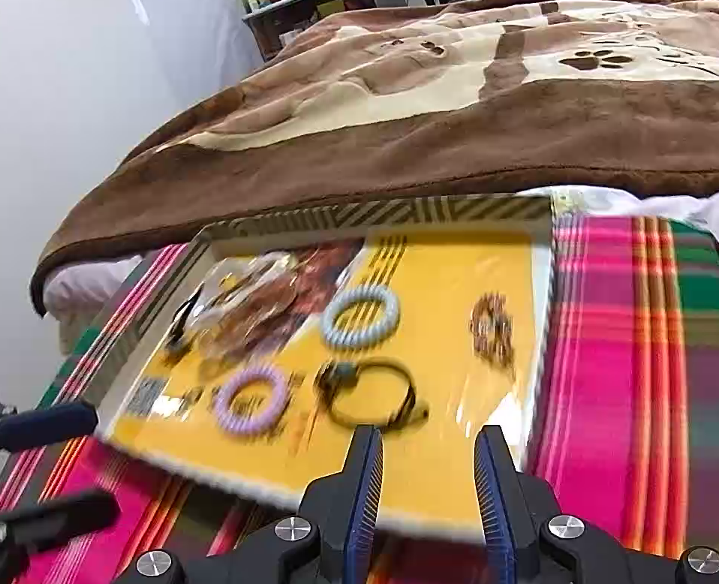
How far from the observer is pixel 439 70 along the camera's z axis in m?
0.801

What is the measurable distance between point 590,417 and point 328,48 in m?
1.050

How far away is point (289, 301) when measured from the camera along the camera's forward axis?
0.347 m

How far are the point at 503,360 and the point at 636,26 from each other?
1084 millimetres

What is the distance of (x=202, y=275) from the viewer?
1.432 ft

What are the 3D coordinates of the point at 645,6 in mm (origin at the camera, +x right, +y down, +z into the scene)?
(843, -928, 1037)

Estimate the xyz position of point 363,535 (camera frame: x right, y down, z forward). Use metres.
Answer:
(0.000, 0.049, 0.084)

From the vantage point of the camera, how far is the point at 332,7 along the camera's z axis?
2114mm

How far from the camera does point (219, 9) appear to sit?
193.6 cm

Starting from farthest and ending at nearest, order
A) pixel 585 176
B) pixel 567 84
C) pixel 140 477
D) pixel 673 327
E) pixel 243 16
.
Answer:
pixel 243 16
pixel 567 84
pixel 585 176
pixel 140 477
pixel 673 327

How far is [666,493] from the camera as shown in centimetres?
16.0

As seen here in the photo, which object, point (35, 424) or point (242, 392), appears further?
point (242, 392)

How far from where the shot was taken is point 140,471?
285 mm

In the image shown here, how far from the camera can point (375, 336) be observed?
0.939ft

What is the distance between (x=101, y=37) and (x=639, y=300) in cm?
192.9

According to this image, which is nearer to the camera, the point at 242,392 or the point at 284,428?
the point at 284,428

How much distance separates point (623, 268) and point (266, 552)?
0.279 meters
